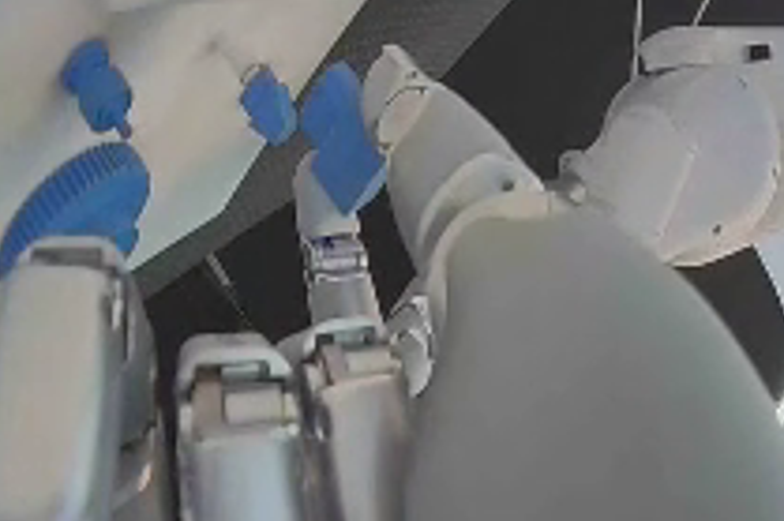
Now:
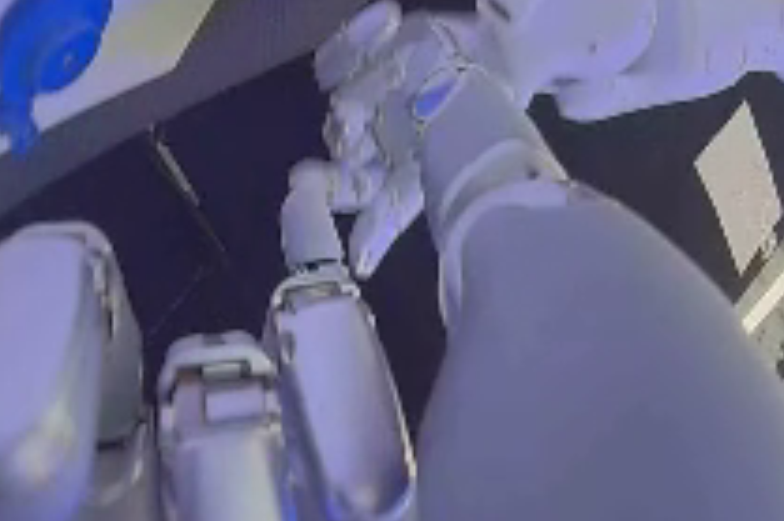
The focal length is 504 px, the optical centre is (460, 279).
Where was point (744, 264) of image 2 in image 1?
out of view
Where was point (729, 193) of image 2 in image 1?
out of view
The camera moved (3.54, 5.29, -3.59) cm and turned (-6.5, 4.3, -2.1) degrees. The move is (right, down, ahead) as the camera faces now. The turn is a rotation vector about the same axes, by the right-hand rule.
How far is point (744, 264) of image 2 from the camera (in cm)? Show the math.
In image 1: out of view, so can't triangulate
Estimated depth ≈ 119.5 cm
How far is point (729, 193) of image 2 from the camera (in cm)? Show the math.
In image 1: out of view, so can't triangulate
Estimated depth ≈ 113.8 cm
